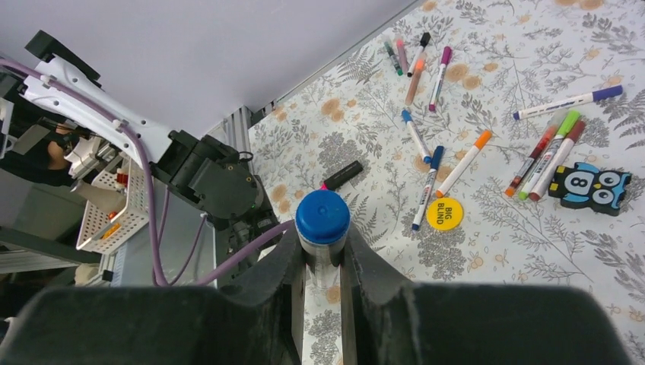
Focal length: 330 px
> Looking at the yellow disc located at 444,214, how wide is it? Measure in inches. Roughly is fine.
2 in.
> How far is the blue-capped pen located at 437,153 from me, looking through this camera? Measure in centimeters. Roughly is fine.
51 cm.
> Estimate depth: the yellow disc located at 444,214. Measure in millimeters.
465 mm.
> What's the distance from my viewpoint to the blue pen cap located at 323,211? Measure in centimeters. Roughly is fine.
10 cm.
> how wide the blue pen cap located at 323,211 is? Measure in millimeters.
16 mm.
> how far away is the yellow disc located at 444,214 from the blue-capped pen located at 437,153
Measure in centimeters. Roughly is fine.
10 cm.
